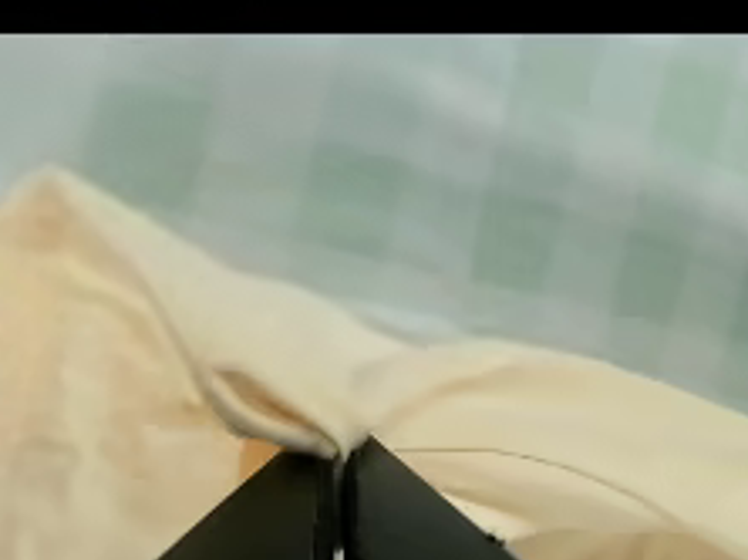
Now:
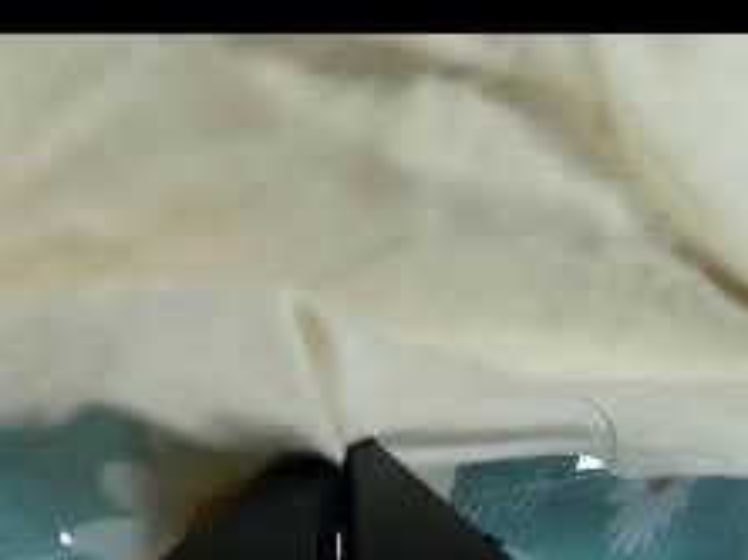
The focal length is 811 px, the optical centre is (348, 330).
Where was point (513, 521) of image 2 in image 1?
out of view
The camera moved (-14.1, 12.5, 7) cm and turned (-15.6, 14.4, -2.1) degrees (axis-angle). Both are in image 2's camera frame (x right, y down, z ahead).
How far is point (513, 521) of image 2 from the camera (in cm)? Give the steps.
Match in image 1: out of view, so can't triangulate
Estimated depth ≈ 40.5 cm
